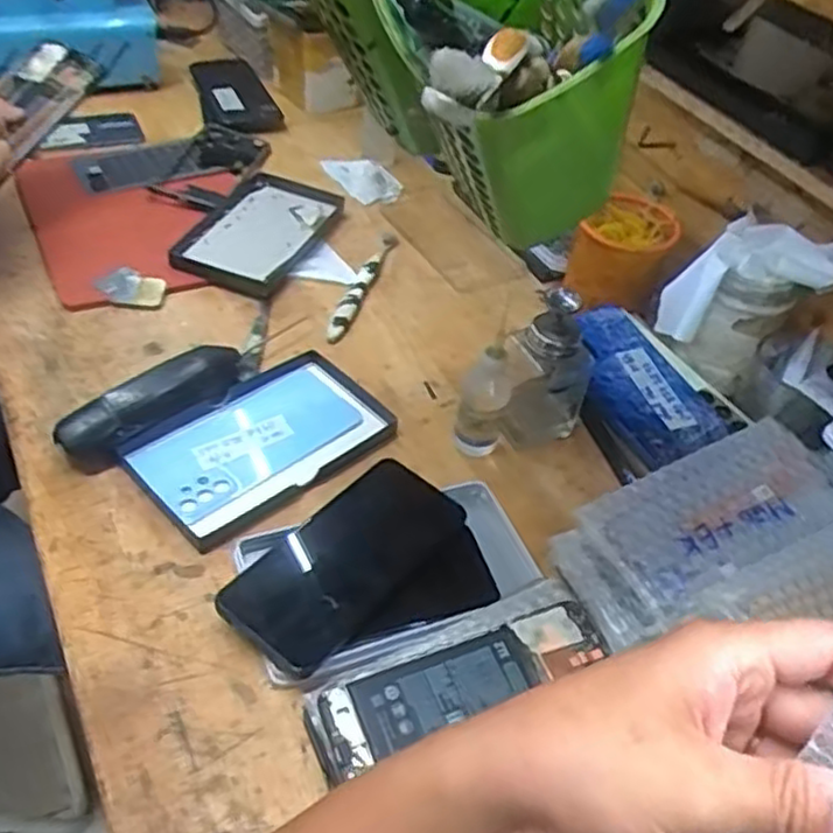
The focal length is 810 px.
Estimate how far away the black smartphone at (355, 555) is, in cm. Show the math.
Edges: (252, 644), (441, 491)
Actual size across the line of sight ~ 15.1 cm
Apparent size = sqrt((441 - 252)**2 + (644 - 491)**2) = 243 px
Depth = focal length * actual size / apparent size = 810 * 15.1 / 243 = 50.3 cm
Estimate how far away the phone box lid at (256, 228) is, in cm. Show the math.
Edges: (170, 263), (343, 199)
Actual size across the line of sight ~ 17.5 cm
Apparent size = sqrt((343 - 170)**2 + (263 - 199)**2) = 184 px
Depth = focal length * actual size / apparent size = 810 * 17.5 / 184 = 77.0 cm
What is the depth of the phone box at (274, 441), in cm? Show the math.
Edges: (154, 503), (355, 382)
Actual size across the line of sight ~ 16.9 cm
Apparent size = sqrt((355 - 154)**2 + (503 - 382)**2) = 235 px
Depth = focal length * actual size / apparent size = 810 * 16.9 / 235 = 58.3 cm
